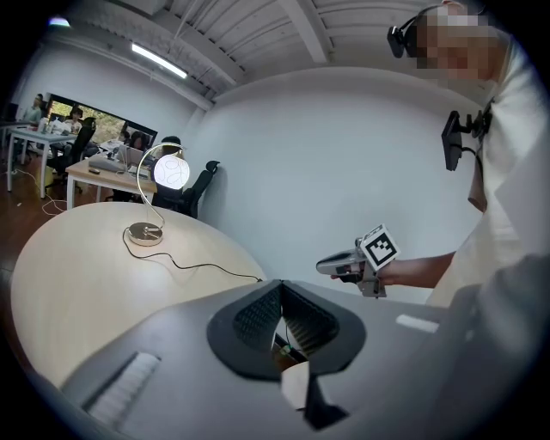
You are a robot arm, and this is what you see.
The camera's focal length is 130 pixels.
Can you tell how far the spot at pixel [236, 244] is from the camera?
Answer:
Approximately 78.7 centimetres.
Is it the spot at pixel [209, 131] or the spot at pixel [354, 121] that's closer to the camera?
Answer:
The spot at pixel [354, 121].
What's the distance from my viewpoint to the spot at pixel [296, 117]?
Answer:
Approximately 105.7 centimetres.
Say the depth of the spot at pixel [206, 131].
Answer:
Approximately 208.0 centimetres.
